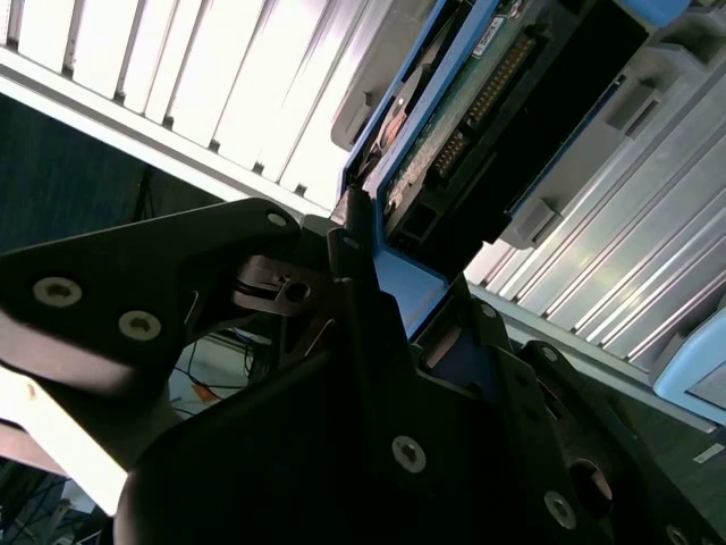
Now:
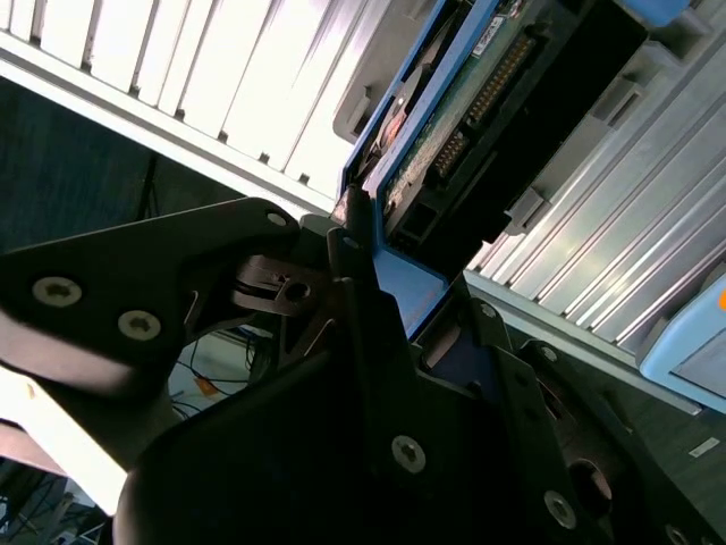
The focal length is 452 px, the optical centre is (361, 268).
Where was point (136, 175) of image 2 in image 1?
[132, 179]
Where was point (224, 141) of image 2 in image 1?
[215, 150]
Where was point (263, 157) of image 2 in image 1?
[257, 167]
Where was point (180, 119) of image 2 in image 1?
[169, 127]
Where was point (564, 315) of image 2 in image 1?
[574, 330]
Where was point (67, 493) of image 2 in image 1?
[63, 499]
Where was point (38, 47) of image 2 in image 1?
[15, 51]
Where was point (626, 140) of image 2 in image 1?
[643, 149]
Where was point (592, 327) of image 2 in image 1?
[603, 343]
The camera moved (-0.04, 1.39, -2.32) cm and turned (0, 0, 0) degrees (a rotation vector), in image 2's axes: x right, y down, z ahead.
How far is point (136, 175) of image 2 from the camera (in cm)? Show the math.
Same point in image 1: (132, 179)
Lens distortion: small
With the camera's turn undone = (132, 179) rotated by (0, 0, 0) degrees = (132, 179)
Parallax in x = 132 - 136 = -4 px, too small to triangulate
Depth by eye ≈ 123.2 cm
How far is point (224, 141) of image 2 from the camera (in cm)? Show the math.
Same point in image 1: (215, 150)
Lens distortion: small
With the camera's turn undone = (215, 150) rotated by (0, 0, 0) degrees = (215, 150)
Parallax in x = 215 - 224 = -9 px, too small to triangulate
Depth by eye ≈ 40.0 cm
